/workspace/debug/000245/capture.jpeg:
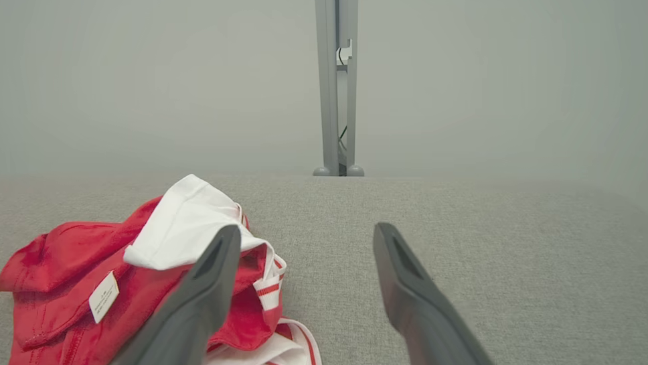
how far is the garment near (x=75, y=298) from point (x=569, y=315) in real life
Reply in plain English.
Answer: I'd say 36.9 centimeters.
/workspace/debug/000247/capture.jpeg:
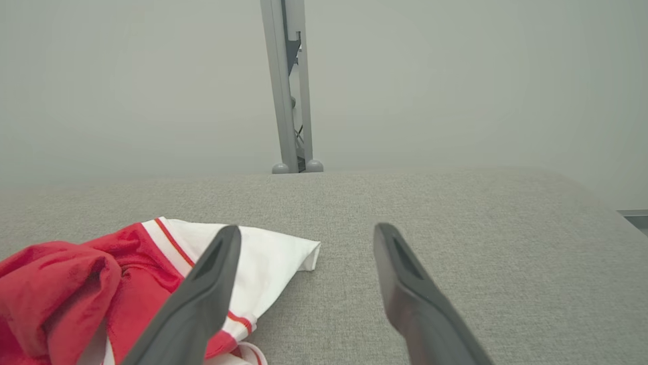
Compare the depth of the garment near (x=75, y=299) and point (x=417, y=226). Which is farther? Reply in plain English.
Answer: Point (x=417, y=226) is the more distant one.
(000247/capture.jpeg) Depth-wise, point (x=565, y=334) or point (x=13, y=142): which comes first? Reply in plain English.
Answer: The closer one is point (x=565, y=334).
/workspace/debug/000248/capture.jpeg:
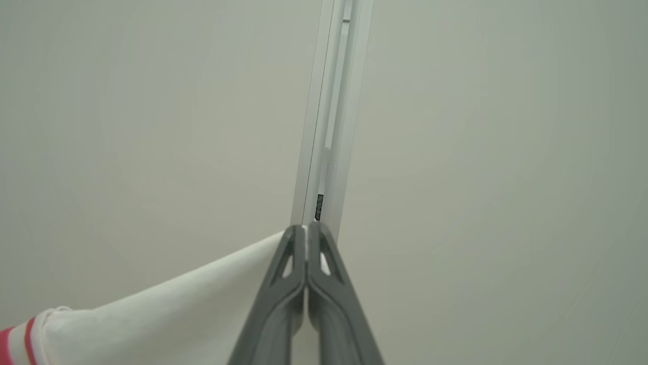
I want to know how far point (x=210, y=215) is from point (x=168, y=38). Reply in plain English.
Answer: Looks like 33.7 centimeters.
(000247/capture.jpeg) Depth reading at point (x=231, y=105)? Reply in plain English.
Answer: About 67.4 centimeters from the camera.
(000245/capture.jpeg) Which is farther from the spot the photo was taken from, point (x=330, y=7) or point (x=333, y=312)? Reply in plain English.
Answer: The more distant is point (x=330, y=7).
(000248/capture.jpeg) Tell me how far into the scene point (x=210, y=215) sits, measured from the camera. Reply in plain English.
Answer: Somewhere near 55.2 centimeters.
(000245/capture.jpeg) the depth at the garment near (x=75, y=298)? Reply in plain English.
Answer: About 22.6 centimeters.
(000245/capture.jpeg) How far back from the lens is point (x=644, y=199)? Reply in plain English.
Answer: I'd estimate 71.9 centimeters.
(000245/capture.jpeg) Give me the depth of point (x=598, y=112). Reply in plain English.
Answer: 65.1 centimeters or so.
